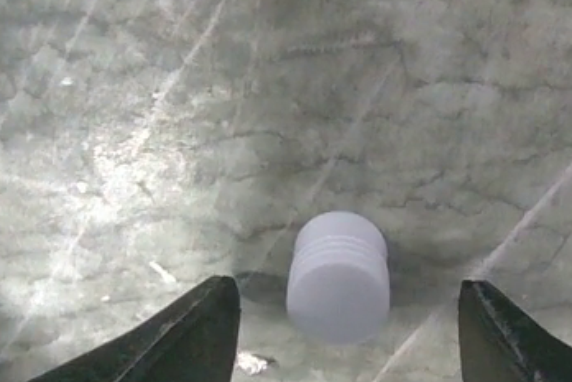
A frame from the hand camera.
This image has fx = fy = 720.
the white cap_width (millimeters)	19
length of the white cap (millimeters)	27
